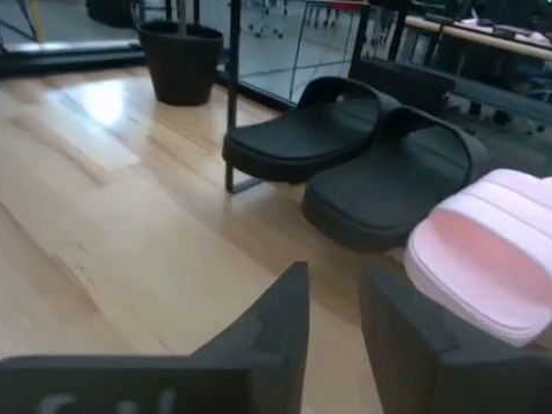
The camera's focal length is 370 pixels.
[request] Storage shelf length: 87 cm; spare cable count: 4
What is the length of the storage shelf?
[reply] 87 cm
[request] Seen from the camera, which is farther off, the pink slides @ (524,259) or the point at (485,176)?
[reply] It would be the point at (485,176).
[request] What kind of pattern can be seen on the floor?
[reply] Wood grain planks
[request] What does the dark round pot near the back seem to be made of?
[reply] It seems to be made of plastic.
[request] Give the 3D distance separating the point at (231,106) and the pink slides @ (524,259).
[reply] Close to 0.258 m.
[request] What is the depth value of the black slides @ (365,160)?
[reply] 0.322 m from the camera.
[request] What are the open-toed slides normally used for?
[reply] Wearing on the feet
